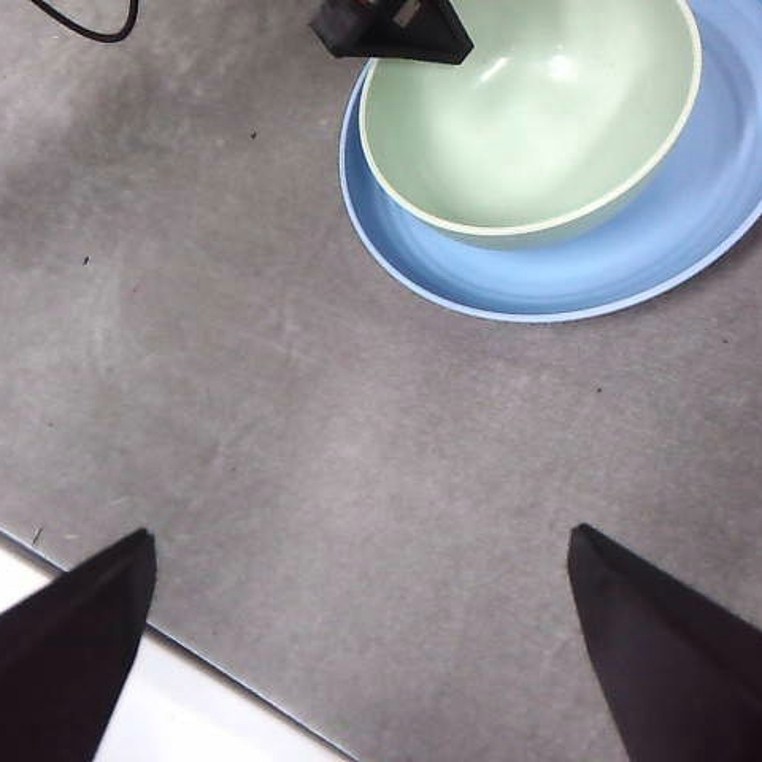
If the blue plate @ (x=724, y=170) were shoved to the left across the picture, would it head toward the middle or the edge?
the middle
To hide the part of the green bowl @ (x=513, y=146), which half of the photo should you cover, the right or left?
right
